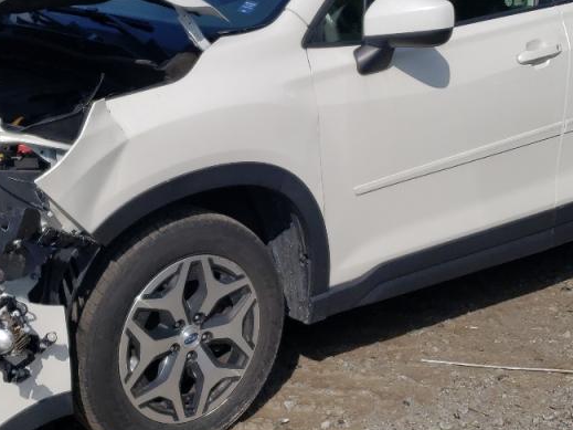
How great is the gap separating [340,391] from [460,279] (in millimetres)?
1403

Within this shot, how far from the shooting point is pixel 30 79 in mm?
4078

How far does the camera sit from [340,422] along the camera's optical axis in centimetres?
430

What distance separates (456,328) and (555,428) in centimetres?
92

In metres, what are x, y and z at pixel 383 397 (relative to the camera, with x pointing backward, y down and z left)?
(-4.51, 0.69, -0.37)

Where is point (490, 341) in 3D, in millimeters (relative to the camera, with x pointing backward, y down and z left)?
(-5036, 534, -868)

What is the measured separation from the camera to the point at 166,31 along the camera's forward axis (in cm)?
420

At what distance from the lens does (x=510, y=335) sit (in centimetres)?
511

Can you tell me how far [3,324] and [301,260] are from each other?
1209 millimetres

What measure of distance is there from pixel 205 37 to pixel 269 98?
0.30 metres

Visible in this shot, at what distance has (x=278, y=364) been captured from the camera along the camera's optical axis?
4.77 meters

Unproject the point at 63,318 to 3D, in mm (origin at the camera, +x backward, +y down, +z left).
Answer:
(-3476, 308, 662)

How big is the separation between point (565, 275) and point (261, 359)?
7.47ft

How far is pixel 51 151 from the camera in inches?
135

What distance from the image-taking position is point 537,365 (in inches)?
190

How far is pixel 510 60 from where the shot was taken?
179 inches

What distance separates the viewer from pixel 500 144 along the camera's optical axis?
458 cm
